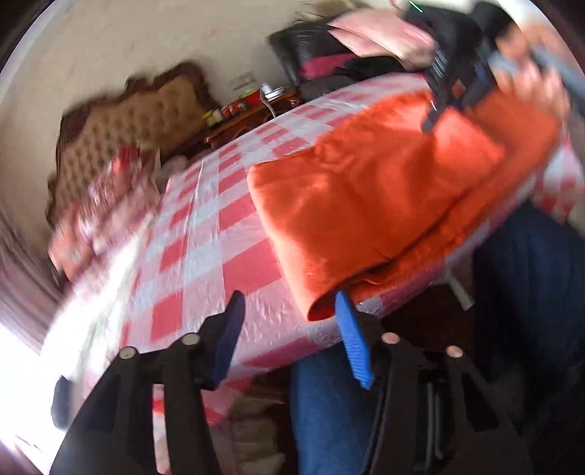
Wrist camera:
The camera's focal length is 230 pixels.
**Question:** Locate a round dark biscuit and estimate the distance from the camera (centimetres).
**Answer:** This photo doesn't show any round dark biscuit.

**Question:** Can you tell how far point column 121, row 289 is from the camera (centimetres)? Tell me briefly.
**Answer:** Around 57.9 centimeters.

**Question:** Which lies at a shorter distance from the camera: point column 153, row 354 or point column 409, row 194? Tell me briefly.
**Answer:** Point column 153, row 354.

